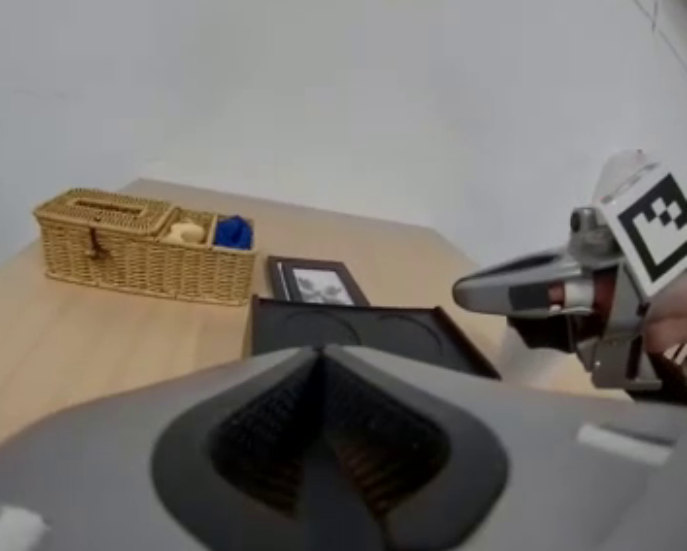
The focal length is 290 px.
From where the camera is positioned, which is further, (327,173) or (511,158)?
(511,158)

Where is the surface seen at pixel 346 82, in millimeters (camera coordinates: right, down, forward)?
(20, -546, 717)

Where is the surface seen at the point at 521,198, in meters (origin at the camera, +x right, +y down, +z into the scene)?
(0.726, -0.281, 1.082)

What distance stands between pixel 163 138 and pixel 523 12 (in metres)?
1.286

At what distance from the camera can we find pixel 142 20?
19.04 inches

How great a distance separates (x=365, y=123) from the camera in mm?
793

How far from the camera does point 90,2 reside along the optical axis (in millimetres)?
403

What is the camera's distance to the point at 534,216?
3.764 feet

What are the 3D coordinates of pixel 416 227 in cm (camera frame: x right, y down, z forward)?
(25.4, -15.9, 99.9)

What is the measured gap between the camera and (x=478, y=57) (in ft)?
2.471

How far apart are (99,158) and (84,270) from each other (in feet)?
2.049

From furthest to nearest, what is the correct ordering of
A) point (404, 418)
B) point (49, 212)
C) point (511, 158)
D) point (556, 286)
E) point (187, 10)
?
point (511, 158) → point (187, 10) → point (49, 212) → point (556, 286) → point (404, 418)

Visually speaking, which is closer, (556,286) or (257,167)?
(556,286)

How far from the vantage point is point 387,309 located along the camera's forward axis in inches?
14.58

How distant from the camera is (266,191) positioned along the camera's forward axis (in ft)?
2.740

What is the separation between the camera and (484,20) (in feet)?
2.260

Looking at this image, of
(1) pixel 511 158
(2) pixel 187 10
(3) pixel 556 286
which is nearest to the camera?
(3) pixel 556 286

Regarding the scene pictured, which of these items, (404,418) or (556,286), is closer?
(404,418)

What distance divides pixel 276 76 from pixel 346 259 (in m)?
0.541

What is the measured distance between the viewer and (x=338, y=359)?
10.9 centimetres

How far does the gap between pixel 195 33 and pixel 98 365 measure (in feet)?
2.668

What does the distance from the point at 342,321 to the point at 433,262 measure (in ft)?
1.589

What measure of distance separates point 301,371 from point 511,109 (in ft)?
3.810
